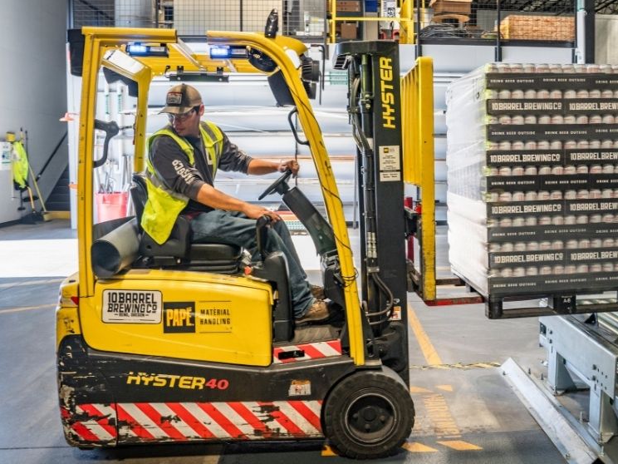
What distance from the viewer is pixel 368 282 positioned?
3.63m

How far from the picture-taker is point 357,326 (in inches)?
134

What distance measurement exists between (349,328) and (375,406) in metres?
0.47

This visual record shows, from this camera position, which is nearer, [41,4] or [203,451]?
[203,451]

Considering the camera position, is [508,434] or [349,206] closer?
[508,434]

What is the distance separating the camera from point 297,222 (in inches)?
271

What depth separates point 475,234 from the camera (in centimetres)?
359

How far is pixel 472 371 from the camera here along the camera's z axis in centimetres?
496

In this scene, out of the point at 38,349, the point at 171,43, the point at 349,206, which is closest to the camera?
the point at 171,43

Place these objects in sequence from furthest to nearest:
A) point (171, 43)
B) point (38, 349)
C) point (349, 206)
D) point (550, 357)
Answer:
1. point (349, 206)
2. point (38, 349)
3. point (550, 357)
4. point (171, 43)

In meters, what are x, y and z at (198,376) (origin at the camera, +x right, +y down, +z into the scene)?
(-0.59, 0.78, 3.37)

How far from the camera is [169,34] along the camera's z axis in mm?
3221

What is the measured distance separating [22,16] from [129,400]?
630 inches

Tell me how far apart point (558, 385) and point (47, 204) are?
1643 cm

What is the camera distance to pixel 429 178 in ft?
11.6

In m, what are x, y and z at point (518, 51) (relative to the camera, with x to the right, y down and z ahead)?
(4.90, -4.23, 14.03)

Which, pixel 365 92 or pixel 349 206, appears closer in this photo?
pixel 365 92

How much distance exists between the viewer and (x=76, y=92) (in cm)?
1408

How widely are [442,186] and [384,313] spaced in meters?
11.2

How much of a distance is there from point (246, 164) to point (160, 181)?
0.83 meters

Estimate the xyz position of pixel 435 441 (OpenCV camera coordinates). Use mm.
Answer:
(780, 1284, 3754)

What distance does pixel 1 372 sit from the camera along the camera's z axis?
17.7 ft

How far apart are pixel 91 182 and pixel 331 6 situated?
12.3 metres
